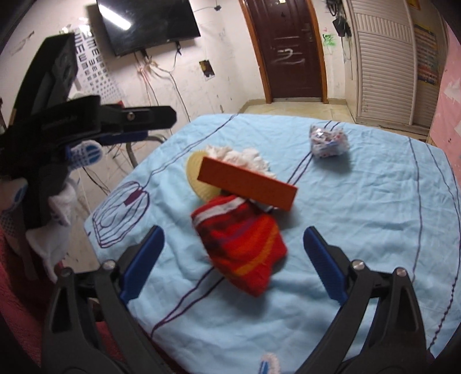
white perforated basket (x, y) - no white perforated basket in view
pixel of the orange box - column 247, row 182
